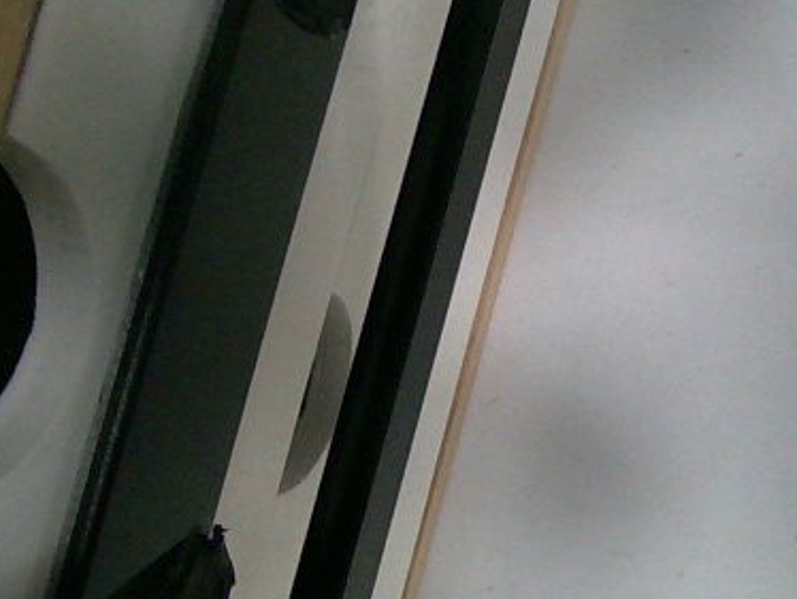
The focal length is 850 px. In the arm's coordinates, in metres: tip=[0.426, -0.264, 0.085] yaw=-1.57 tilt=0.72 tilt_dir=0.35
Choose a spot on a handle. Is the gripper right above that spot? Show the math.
Handle: at (416, 327)
Spot straight below the gripper: (653, 507)
Error right in the picture: about -0.019 m
Error up in the picture: about 0.026 m
Picture right, in the arm's axes = (cos(yaw), sin(yaw)) = (cos(-1.57), sin(-1.57)) = (0.001, -1.000)
Picture up, in the arm's axes = (-sin(yaw), cos(yaw)) = (1.000, 0.001)
Move = error right * picture right + error up * picture up = -0.019 * (0.001, -1.000) + 0.026 * (1.000, 0.001) = (0.026, 0.019) m
Goal = tip + move = (0.426, -0.264) + (0.026, 0.019) = (0.452, -0.245) m
Distance to move = sqrt(0.026^2 + 0.019^2) = 0.032 m
Lined up (within 0.02 m)? 0.032 >= 0.02, so no
